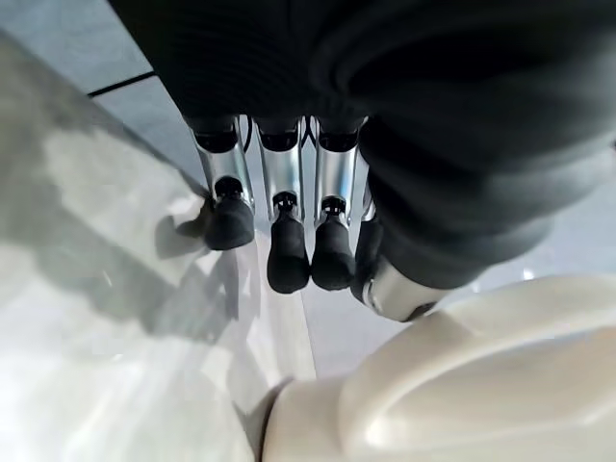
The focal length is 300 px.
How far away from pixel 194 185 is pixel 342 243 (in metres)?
0.069

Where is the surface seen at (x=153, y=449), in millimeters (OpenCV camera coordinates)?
(-45, 56, 84)

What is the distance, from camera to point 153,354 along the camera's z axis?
9.0cm

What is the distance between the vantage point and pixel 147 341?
89 mm

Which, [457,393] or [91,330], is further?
[457,393]

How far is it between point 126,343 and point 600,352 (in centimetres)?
18.1

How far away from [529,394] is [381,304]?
83mm

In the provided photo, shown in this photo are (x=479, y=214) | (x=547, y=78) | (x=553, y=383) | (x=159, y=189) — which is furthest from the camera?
(x=553, y=383)

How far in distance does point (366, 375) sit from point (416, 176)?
9.9cm

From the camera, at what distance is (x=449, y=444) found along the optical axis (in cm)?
14.0

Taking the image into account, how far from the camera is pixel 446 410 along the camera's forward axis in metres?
0.141

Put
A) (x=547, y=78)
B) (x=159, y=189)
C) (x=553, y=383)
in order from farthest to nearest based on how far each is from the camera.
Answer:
(x=553, y=383)
(x=159, y=189)
(x=547, y=78)

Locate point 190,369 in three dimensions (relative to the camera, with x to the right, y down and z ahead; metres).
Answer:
(-0.044, 0.042, 0.107)

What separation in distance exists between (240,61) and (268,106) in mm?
13

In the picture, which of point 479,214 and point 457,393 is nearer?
point 479,214

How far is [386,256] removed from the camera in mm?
98

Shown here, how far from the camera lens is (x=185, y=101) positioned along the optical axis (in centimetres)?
8.5

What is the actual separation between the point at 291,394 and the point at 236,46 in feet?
0.555

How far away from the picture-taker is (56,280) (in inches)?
2.52

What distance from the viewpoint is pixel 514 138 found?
0.048 meters

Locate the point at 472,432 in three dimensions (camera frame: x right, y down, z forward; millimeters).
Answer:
(72, 84, 139)

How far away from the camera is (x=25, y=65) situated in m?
0.064

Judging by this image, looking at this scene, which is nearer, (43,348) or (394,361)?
(43,348)
